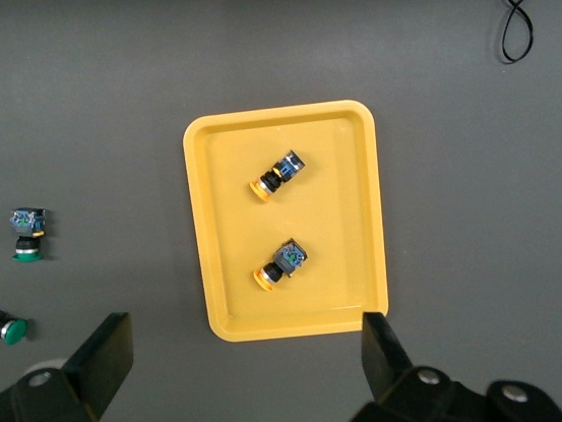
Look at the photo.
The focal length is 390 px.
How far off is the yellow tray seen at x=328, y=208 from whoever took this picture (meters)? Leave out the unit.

0.583

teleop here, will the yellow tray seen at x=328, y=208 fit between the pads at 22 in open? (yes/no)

Yes.

